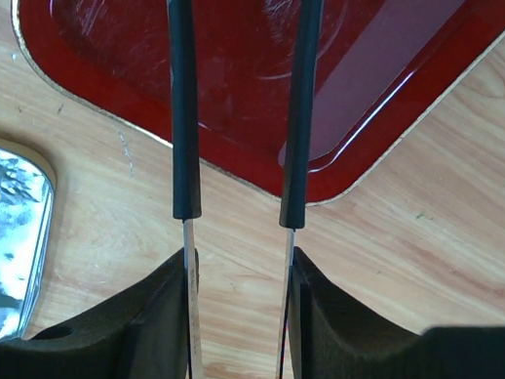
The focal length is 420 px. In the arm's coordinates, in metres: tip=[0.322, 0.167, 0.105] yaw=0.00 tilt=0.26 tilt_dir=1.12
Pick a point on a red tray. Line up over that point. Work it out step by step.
Red tray: pixel (414, 20)
Where the gripper would land: (229, 155)
Error right in the picture ≈ 0.086 m
Error up in the picture ≈ 0.059 m
Picture right, in the arm's axes = (cos(yaw), sin(yaw)) = (cos(0.00), sin(0.00)) = (1.000, 0.000)
Picture up, in the arm's axes = (-sin(yaw), cos(yaw)) = (0.000, 1.000)
Move = error right × picture right + error up × picture up = 0.086 × (1.000, 0.000) + 0.059 × (0.000, 1.000) = (0.086, 0.059) m
Goal = tip + move = (0.322, 0.167) + (0.086, 0.059) = (0.408, 0.226) m
Length of the move = √(0.086² + 0.059²) = 0.104 m
Already lined up (within 0.02 m)? 0.104 ≥ 0.02, so no
